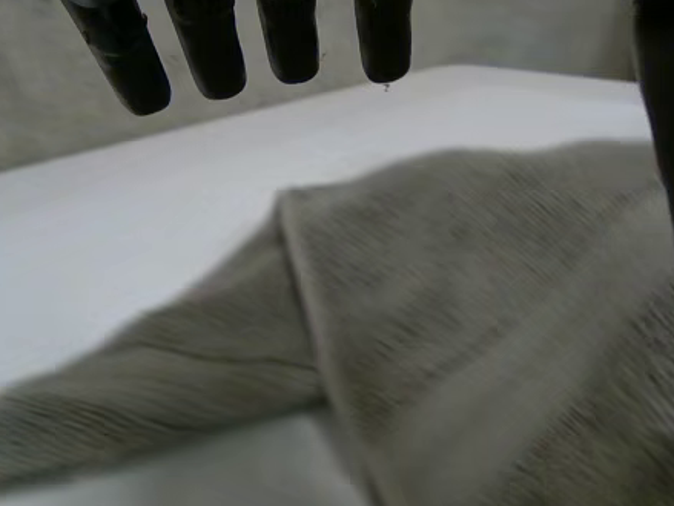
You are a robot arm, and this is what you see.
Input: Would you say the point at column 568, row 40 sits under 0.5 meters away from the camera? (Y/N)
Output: N
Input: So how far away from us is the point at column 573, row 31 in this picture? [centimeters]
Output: 110.4 centimeters
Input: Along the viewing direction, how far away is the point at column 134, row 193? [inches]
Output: 21.5 inches
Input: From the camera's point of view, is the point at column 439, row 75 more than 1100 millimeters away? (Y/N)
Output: N
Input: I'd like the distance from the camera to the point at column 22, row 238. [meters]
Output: 0.486 meters
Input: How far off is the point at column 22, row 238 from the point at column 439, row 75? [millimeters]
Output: 596 millimeters
